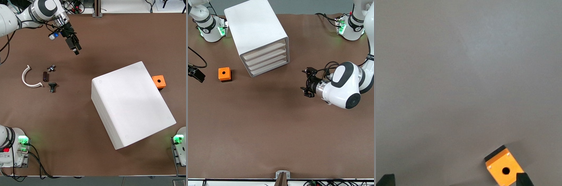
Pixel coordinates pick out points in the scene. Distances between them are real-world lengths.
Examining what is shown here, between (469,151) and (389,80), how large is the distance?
29.9cm

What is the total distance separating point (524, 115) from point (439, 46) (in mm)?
306

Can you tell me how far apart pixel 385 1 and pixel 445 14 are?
0.159 meters

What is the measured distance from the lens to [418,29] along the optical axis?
554mm

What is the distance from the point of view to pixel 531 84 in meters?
0.577

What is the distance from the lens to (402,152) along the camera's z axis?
1.897 feet

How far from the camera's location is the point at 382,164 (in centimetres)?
57.9

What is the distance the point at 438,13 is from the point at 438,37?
0.062m

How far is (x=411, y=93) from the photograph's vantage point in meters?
0.567

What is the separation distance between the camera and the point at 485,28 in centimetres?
56.1

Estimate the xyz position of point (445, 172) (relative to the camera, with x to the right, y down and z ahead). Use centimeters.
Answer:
(-6.8, 23.1, 58.7)

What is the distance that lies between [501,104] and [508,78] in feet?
0.247

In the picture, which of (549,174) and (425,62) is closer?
(425,62)

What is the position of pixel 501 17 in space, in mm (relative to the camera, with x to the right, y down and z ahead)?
(88, -203, 560)

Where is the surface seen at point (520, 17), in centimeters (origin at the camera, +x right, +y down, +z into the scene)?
(14.0, -20.5, 56.2)

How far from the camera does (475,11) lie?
1.825 ft

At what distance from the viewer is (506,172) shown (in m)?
0.536

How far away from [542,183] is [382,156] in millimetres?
480

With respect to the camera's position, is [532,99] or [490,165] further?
[532,99]

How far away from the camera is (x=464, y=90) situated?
57.2cm
